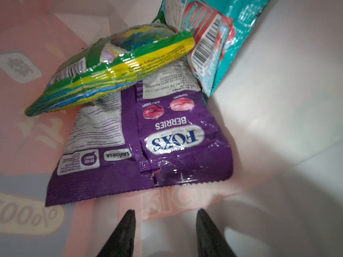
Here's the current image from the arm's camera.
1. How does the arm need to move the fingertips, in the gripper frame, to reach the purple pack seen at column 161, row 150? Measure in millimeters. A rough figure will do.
left by 2 millimetres, up by 20 millimetres, forward by 41 millimetres
